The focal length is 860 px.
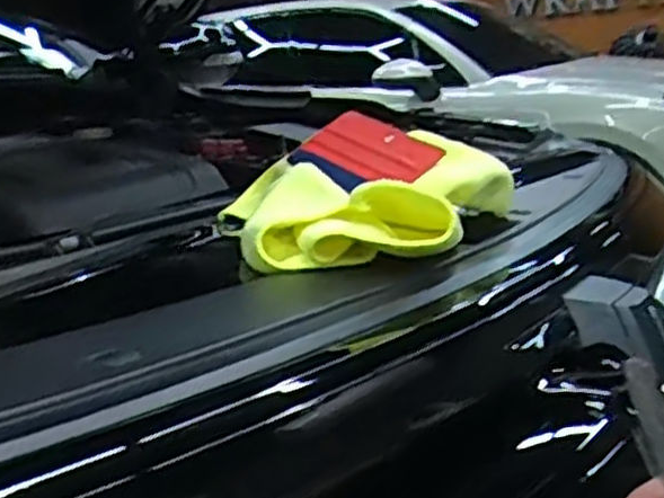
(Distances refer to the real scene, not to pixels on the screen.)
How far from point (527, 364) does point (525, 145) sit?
65.7 centimetres

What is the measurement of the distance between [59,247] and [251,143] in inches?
30.84

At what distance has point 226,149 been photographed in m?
1.37

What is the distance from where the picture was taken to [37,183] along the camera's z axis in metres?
0.87

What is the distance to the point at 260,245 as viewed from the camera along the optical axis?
50.8 centimetres

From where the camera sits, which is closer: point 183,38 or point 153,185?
point 153,185

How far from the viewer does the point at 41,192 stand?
0.85m

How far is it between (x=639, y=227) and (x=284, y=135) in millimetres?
572

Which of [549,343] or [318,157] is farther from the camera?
[318,157]

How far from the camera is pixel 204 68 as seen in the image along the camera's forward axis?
2237mm

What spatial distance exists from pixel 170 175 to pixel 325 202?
446 millimetres

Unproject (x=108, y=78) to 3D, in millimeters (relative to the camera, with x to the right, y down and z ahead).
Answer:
(-431, -330, 1648)

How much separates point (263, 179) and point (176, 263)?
11.7 centimetres

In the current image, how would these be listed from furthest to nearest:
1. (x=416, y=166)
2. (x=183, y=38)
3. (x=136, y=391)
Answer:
(x=183, y=38) → (x=416, y=166) → (x=136, y=391)

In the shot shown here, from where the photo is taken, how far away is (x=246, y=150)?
1352 mm

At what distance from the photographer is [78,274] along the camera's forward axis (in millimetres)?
576

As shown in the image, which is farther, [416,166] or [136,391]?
[416,166]

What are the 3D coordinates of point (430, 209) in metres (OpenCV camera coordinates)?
(0.056, -0.023, 0.495)

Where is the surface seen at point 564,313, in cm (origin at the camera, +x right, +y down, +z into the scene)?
(14.0, 3.9, 52.0)

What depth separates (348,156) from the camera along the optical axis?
62.7cm

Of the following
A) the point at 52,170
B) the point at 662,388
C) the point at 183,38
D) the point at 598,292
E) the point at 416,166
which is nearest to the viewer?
the point at 662,388

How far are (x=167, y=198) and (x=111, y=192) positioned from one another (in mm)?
58

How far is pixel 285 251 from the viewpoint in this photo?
0.52 metres
